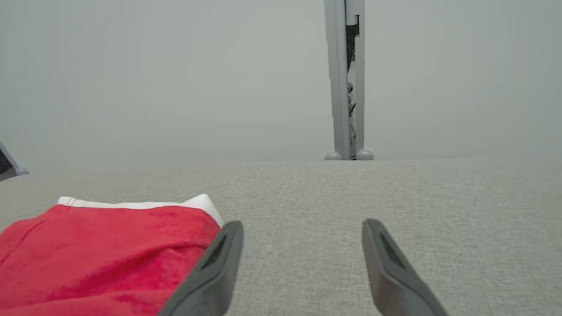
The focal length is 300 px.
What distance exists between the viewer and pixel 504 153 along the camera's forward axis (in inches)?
22.82

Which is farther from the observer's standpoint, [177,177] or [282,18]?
[282,18]

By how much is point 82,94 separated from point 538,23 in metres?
0.938

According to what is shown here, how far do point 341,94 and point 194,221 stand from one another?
0.483m

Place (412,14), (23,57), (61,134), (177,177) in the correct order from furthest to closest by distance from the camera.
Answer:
(61,134)
(23,57)
(412,14)
(177,177)

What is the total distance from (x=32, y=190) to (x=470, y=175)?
1.910 feet

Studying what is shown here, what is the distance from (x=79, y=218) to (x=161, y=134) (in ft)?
1.846

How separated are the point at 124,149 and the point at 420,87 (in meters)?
0.721

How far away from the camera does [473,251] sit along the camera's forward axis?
20.2 centimetres

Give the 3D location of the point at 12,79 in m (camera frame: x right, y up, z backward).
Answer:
(-0.666, 0.193, -0.783)

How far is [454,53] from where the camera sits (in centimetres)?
53.4

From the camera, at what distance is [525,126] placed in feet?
1.803

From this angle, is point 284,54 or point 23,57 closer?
point 284,54

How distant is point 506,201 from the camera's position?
25.2cm

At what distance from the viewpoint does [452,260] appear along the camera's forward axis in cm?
19.7

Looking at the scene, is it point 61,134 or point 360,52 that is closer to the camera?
point 360,52

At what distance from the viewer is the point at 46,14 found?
679mm

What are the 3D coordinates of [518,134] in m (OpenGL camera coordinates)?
(0.464, 0.049, -0.559)

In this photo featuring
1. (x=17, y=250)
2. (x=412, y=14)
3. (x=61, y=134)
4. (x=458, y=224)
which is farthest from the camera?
(x=61, y=134)

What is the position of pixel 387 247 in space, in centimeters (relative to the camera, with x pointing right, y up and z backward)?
(3.3, -2.8, -8.7)

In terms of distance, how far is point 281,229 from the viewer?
0.256m

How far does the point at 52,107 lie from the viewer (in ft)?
2.606

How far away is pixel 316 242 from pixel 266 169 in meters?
0.166
